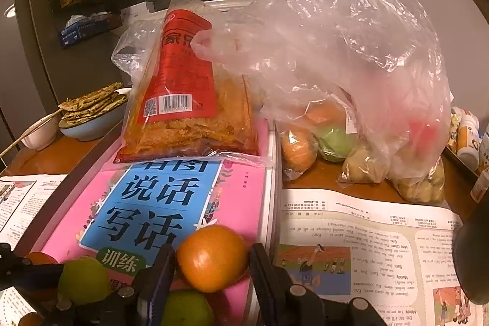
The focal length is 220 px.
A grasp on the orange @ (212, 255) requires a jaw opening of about 4 centimetres.
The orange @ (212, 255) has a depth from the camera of 11 centimetres.
